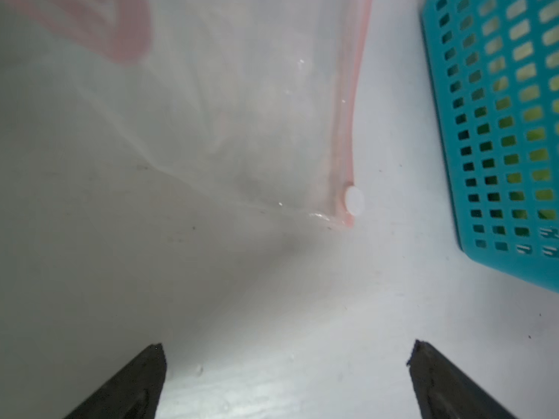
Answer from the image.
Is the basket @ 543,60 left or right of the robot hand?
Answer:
Right
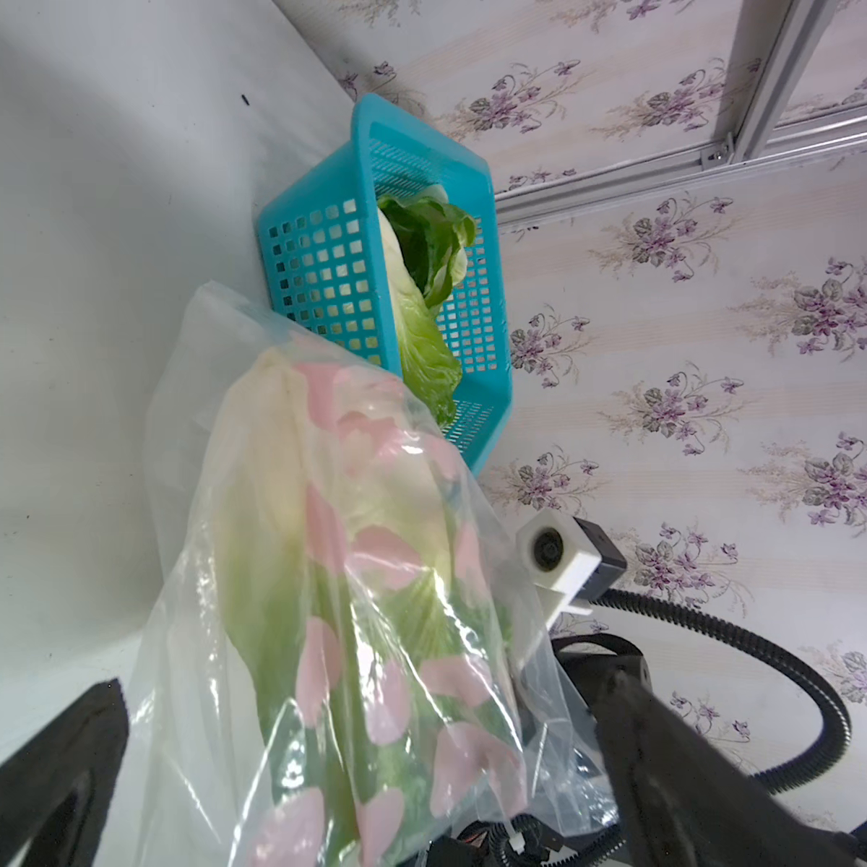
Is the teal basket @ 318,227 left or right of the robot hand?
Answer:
Left
